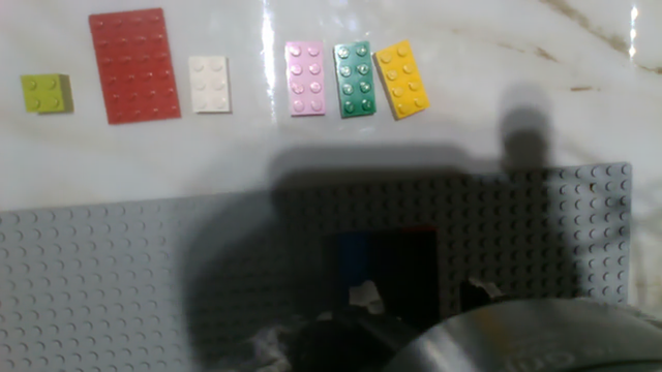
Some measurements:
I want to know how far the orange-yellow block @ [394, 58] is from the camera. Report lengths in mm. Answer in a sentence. Along the camera's viewing axis, the orange-yellow block @ [394, 58] is 214mm out.
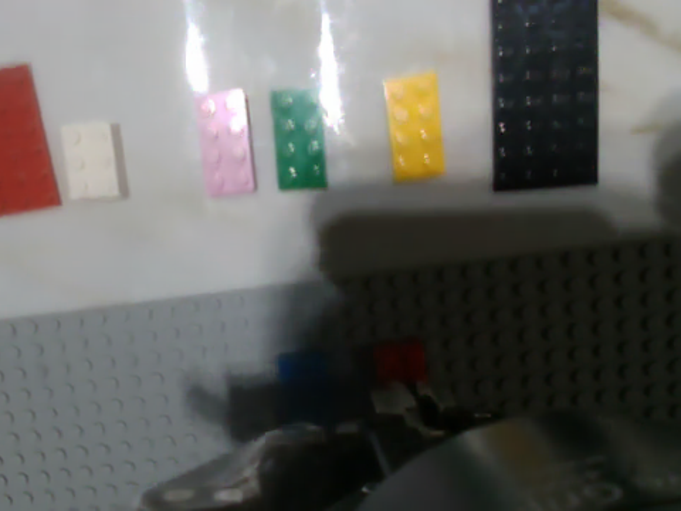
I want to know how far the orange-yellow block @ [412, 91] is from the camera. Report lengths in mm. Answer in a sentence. Along the camera's viewing axis, the orange-yellow block @ [412, 91] is 199mm out.
